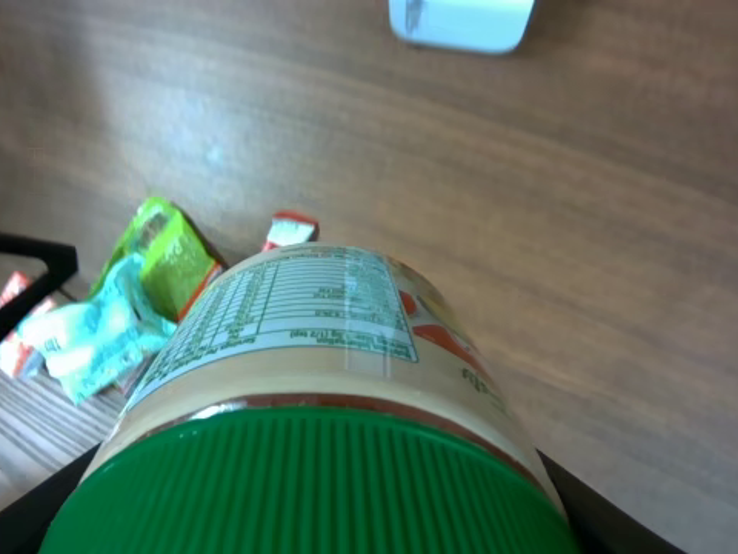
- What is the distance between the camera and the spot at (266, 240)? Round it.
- 36 cm
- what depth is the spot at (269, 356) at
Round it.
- 7 cm
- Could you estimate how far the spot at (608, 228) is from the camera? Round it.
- 35 cm
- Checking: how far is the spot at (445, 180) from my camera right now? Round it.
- 36 cm
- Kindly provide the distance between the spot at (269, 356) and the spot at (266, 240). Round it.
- 30 cm
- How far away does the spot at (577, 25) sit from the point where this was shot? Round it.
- 35 cm
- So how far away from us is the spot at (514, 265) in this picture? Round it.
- 35 cm
